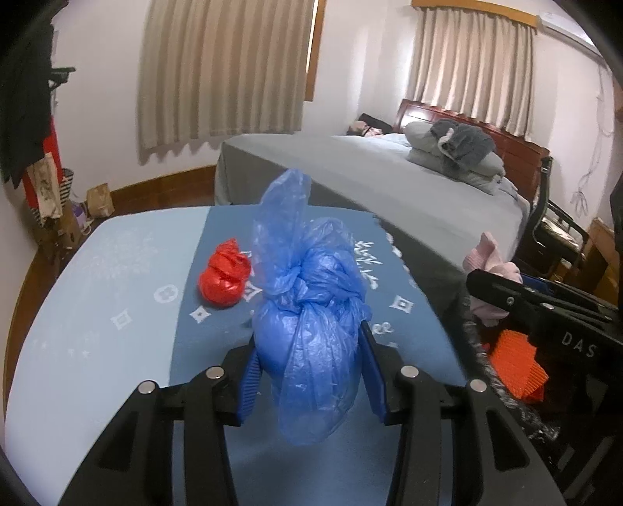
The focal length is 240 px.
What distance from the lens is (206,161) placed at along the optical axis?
1818 millimetres

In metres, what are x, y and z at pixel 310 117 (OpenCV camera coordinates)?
(-0.010, -1.581, 2.209)

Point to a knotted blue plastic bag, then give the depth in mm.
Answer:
(311, 331), 95 mm

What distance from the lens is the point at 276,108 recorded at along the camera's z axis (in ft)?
6.04

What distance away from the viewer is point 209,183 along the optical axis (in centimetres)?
191.0

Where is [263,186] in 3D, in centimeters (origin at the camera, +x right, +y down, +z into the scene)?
(-24.6, -40.2, 115.2)

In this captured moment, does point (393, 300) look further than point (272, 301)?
Yes

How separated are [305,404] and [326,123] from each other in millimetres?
2835

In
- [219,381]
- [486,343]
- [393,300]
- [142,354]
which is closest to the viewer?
[219,381]

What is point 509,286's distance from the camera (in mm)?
105

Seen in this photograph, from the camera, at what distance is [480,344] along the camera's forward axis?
20.7 cm

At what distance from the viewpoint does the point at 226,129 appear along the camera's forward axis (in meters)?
1.70

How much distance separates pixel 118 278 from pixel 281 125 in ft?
7.22

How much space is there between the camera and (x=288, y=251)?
0.10 metres

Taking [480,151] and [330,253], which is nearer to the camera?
[330,253]

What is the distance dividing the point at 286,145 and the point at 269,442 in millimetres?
1321

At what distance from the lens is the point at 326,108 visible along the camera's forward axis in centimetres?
226.3

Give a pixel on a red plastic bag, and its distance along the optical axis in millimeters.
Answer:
(224, 278), 238 millimeters

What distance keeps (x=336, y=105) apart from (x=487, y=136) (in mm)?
1807
